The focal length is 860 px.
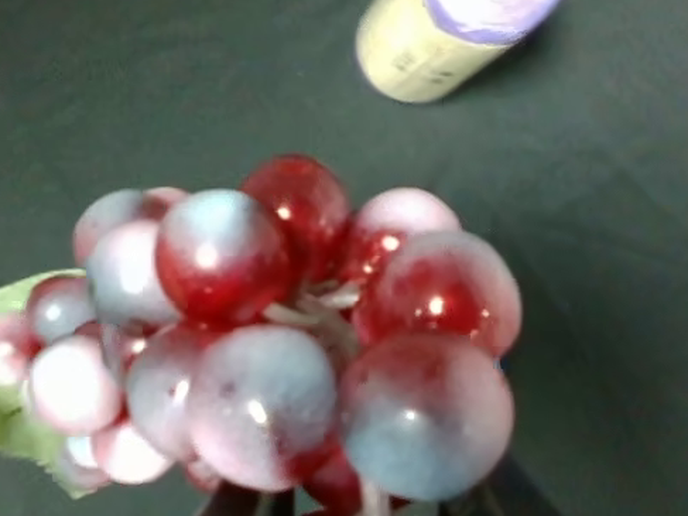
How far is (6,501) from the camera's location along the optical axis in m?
0.408

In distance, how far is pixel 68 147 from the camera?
0.432 meters

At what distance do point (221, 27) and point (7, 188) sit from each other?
0.452 feet

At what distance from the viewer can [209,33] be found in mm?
455

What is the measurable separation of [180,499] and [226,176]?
16.7 centimetres

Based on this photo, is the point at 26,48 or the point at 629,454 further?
the point at 629,454

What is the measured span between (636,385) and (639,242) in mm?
83

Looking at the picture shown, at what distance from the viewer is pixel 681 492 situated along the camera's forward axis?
0.498 m

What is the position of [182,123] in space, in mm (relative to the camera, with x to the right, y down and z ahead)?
(-84, -70, 447)

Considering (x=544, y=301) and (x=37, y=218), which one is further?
(x=544, y=301)

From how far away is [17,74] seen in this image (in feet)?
1.410

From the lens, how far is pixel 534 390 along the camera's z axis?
482mm

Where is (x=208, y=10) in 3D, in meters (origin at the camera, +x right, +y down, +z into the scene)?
(-0.072, -0.130, 0.456)

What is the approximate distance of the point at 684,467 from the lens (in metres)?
0.500

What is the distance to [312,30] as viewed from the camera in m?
0.470

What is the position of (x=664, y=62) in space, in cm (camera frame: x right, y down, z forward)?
(19.1, -11.6, 52.4)

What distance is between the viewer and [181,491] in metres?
0.428

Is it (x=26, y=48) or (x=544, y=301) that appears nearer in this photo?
(x=26, y=48)

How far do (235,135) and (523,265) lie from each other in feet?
0.579

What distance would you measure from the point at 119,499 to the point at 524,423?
0.220 m

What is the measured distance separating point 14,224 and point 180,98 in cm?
10.5
